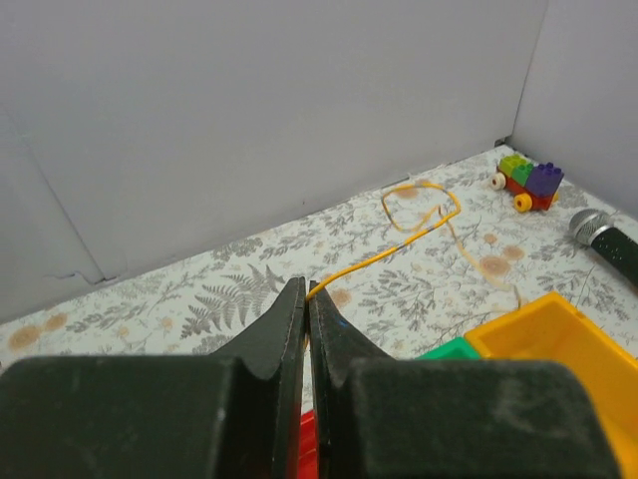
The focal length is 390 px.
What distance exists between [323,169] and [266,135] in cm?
12.1

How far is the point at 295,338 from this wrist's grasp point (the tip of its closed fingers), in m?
0.06

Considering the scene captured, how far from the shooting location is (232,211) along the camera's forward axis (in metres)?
0.61

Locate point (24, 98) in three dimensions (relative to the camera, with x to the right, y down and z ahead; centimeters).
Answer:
(-30.6, -15.4, 41.2)

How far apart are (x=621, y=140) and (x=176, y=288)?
71.4 centimetres

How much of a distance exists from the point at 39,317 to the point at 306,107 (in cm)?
48.0

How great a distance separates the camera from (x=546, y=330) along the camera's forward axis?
414 millimetres

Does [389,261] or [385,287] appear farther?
[389,261]

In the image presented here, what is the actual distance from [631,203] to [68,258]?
0.86 meters

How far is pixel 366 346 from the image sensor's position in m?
0.09

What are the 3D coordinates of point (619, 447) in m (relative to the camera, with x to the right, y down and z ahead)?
(0.288, 0.191, 0.362)

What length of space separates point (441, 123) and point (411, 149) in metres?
0.07

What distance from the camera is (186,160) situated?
1.743 ft

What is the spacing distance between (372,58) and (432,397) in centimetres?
60.3

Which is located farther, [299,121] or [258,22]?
[299,121]

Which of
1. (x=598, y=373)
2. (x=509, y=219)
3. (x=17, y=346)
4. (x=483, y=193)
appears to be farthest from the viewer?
(x=483, y=193)

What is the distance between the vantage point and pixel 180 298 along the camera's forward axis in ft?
1.78

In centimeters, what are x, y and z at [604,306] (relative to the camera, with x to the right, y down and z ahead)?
(36.3, 7.9, 47.7)

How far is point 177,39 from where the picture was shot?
443 mm

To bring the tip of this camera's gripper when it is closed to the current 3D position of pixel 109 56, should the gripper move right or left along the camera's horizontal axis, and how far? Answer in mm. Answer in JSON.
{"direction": "left", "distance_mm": 220}

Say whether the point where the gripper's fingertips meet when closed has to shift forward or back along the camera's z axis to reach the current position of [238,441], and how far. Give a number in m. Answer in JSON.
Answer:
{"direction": "back", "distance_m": 0.115}

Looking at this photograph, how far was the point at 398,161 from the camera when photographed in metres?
0.70

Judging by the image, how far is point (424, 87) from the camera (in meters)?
0.63

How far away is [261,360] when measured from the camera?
2.93 inches

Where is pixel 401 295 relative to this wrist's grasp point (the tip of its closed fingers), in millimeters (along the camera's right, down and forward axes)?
(120, 51, 367)

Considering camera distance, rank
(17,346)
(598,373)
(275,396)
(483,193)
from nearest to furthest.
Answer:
(275,396) → (598,373) → (17,346) → (483,193)

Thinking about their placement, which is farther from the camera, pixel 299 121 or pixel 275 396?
pixel 299 121
